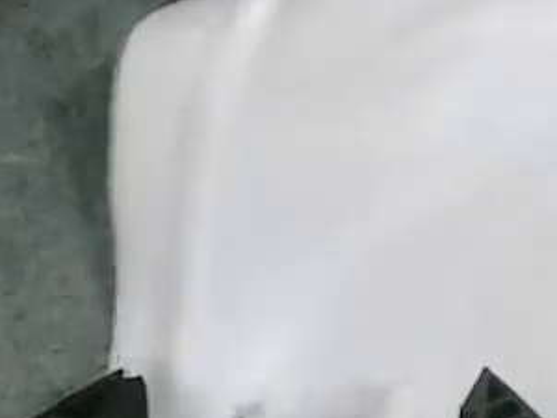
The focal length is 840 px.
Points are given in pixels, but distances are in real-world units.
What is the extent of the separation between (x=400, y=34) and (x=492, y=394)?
5.4 centimetres

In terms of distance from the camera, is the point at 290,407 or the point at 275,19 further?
the point at 290,407

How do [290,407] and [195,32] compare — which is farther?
[290,407]

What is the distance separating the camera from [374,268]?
142 millimetres

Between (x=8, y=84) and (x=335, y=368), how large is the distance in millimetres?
72

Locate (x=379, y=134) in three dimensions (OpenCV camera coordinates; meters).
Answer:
(0.016, -0.011, 0.135)

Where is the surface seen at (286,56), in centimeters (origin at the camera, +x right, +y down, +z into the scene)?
(0.1, -2.3, 12.9)

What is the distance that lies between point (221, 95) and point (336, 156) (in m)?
0.021

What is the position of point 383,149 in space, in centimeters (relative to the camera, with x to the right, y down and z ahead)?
(1.6, -0.9, 13.6)

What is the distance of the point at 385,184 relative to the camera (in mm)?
137

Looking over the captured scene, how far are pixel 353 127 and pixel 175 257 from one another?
0.114 ft

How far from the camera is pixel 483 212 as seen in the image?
14.2 centimetres

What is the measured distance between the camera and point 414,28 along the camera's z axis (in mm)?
130

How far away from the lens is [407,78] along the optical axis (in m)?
0.132

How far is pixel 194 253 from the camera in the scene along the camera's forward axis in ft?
0.442

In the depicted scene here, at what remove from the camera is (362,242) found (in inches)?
5.51

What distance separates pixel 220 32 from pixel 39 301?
0.052 m

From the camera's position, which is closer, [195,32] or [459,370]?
[195,32]

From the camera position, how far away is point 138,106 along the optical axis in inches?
4.99

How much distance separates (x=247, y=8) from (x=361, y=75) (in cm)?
2.0

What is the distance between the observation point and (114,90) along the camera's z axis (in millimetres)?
126
